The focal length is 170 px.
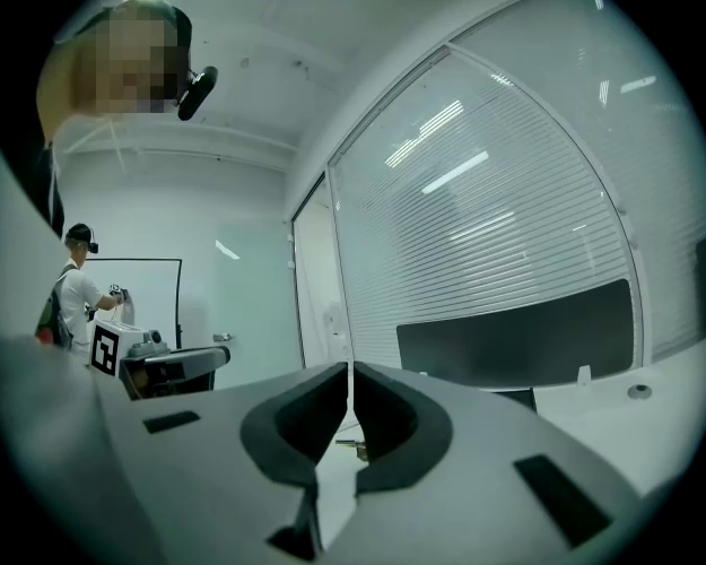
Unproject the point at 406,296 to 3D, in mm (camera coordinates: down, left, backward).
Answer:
(62, -231, -722)

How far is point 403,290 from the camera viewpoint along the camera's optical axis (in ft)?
2.40

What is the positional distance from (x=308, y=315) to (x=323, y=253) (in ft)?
2.13

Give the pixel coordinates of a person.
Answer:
[76,295]

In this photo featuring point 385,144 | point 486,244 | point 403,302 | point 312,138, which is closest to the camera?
point 486,244

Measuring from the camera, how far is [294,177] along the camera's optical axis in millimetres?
1876

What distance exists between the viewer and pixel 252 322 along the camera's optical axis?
1551 mm

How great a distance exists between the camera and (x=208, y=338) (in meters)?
1.32

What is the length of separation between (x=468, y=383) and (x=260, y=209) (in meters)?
2.40

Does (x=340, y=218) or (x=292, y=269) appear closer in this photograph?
(x=340, y=218)

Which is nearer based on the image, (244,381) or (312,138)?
(244,381)

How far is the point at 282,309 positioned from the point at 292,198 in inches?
51.17

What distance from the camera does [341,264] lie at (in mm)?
1085

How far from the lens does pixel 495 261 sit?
45.0 centimetres

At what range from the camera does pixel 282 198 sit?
2.02m

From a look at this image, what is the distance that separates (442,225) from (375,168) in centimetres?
56.5

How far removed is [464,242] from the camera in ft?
1.74

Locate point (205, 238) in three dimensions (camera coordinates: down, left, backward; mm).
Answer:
(-470, 1605, -1471)
